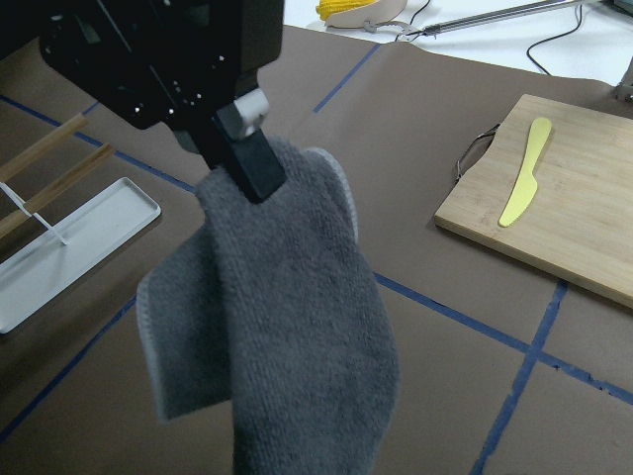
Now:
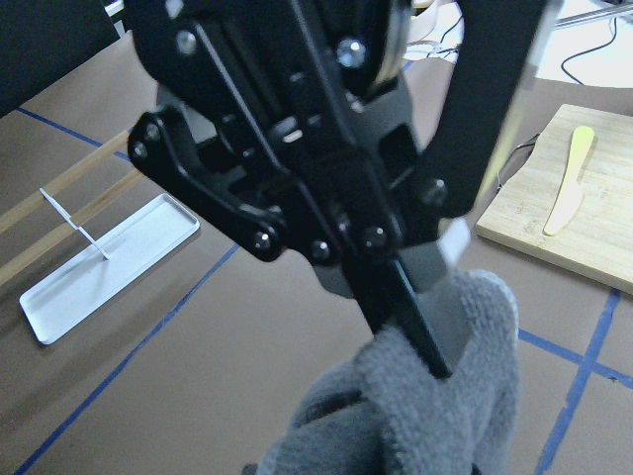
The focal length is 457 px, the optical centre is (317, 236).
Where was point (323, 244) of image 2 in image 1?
moved
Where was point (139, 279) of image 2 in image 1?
[99, 266]
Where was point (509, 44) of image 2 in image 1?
moved
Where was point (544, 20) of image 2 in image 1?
moved
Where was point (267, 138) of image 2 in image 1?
moved
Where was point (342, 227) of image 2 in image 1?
moved
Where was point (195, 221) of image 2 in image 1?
[156, 206]
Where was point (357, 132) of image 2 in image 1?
moved
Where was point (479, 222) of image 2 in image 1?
[438, 212]
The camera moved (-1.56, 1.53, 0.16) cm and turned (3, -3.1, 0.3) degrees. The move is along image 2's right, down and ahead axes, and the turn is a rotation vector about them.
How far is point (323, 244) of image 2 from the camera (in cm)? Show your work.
Same point in image 1: it moved, so can't triangulate
Depth by eye ≈ 14.5 cm
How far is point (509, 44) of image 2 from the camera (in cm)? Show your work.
Same point in image 1: it moved, so can't triangulate
Depth by eye ≈ 10.0 cm
